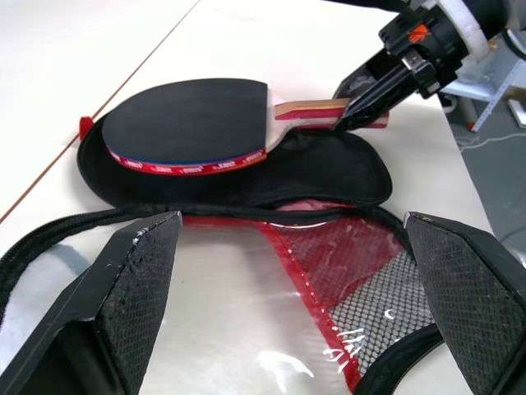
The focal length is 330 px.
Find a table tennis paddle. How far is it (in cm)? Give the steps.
Position in the image: (216, 125)
Endpoints: (103, 136), (340, 114)
Size in pixels = sqrt((340 - 103)^2 + (136 - 114)^2) = 238 px
True size ≈ 19.0 cm
Depth = focal length * true size / size in pixels = 330 * 19.0 / 238 = 26.3 cm
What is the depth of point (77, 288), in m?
0.060
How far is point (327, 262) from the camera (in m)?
0.227
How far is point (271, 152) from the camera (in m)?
0.286
